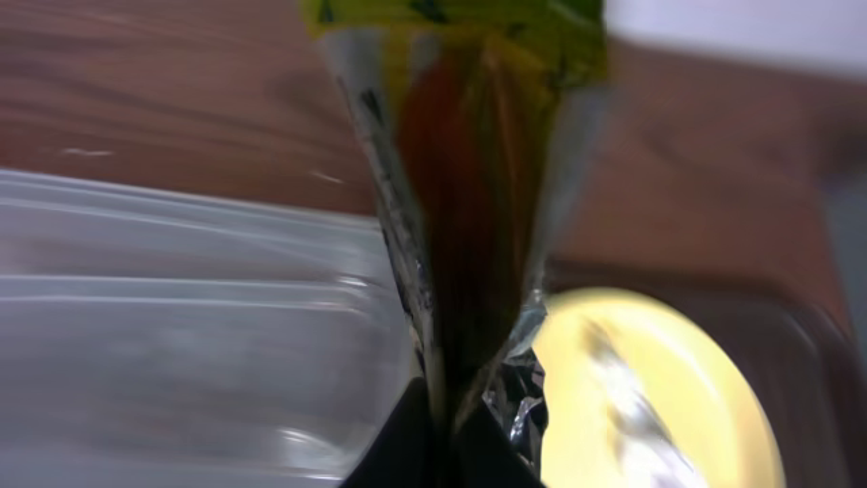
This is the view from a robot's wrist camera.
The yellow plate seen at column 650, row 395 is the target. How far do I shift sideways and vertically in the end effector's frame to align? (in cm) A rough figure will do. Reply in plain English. Shift 14 centimeters right and 14 centimeters down.
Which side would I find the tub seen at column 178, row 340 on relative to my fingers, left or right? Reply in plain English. My answer: left.
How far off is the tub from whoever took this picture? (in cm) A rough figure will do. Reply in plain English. Depth: 26 centimeters.
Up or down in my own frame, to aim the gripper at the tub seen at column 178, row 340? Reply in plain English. You'd move down.
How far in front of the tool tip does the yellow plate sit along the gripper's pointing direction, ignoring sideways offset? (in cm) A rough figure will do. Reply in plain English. About 14 centimeters.
